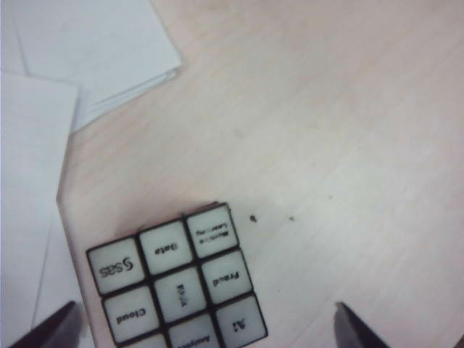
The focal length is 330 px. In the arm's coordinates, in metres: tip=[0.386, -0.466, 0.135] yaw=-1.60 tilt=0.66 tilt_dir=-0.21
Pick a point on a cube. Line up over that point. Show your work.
Cube: pixel (202, 318)
Going straight down, the gripper lands at: (201, 282)
Gap right in the image ≈ 0.001 m
Gap up in the image ≈ -0.014 m
Image right, in the arm's axes = (cos(yaw), sin(yaw)) = (cos(-1.60), sin(-1.60)) = (-0.029, -1.000)
Image up, in the arm's axes = (-sin(yaw), cos(yaw)) = (1.000, -0.029)
Move = gap right * image right + gap up * image up = 0.001 * (-0.029, -1.000) + (-0.014) * (1.000, -0.029) = (-0.014, -0.001) m
New position = tip + move = (0.386, -0.466) + (-0.014, -0.001) = (0.372, -0.467) m
Distance to move = sqrt((-0.014)^2 + (-0.001)^2) = 0.014 m
Already lined up (within 0.02 m)? 0.014 < 0.02, so yes
